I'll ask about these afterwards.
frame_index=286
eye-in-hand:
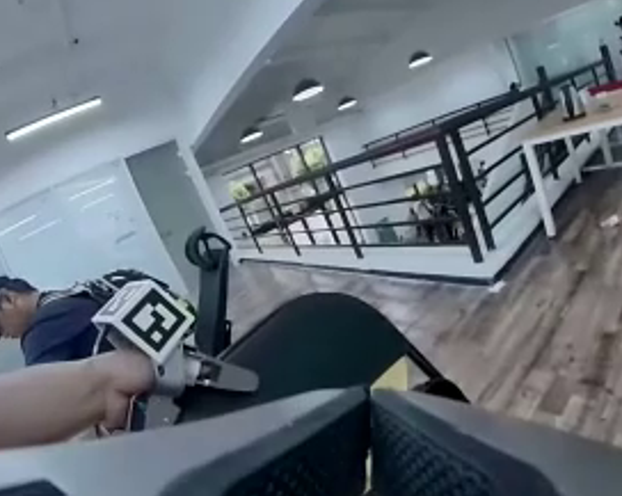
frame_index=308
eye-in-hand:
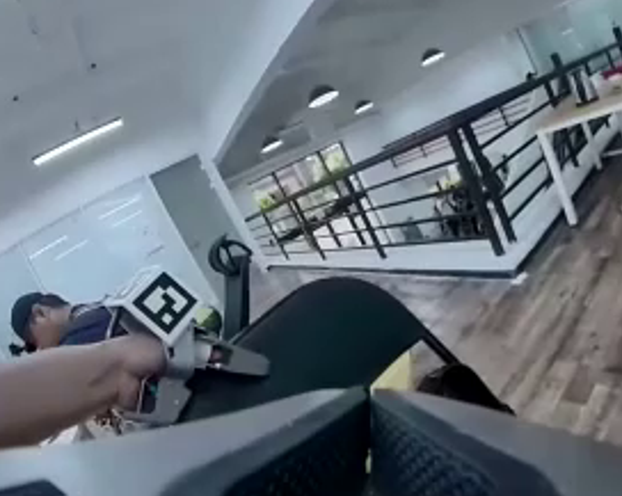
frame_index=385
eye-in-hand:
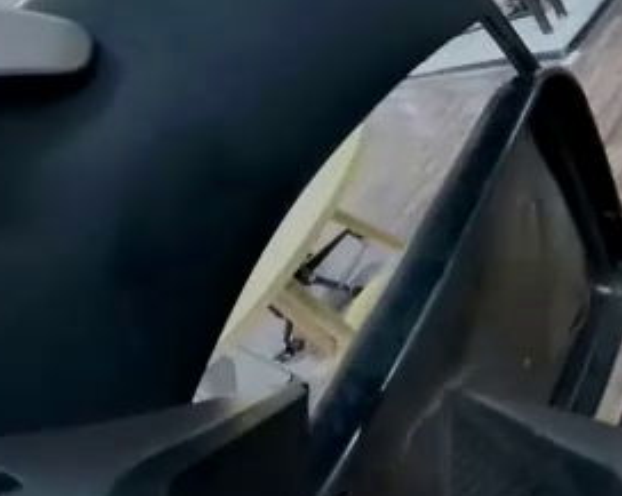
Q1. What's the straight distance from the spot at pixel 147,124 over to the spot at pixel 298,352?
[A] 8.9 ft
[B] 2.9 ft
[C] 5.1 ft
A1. C

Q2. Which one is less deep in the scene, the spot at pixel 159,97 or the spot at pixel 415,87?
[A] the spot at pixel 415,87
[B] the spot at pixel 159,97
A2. B

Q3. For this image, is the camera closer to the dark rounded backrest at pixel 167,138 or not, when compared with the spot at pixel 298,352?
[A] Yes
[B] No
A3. A

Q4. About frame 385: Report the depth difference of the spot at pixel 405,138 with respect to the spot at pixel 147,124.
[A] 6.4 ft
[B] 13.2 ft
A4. A

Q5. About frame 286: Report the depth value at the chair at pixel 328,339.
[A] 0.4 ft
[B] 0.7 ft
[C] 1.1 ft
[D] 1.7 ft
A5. D

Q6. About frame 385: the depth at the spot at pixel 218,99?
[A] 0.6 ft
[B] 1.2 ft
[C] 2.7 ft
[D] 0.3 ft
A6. A

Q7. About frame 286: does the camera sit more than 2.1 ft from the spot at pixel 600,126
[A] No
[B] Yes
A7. B

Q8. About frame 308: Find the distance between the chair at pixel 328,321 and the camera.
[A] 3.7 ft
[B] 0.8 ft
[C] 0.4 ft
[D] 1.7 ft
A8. D

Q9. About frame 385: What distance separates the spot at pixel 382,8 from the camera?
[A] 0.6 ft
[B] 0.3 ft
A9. A

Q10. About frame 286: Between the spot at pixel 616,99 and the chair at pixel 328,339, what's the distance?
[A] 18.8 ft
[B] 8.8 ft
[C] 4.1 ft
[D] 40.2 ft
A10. B

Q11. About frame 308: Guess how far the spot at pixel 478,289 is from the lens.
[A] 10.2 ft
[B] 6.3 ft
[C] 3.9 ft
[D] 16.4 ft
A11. B

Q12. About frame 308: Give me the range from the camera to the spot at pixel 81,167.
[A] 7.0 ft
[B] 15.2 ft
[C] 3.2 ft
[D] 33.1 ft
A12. B

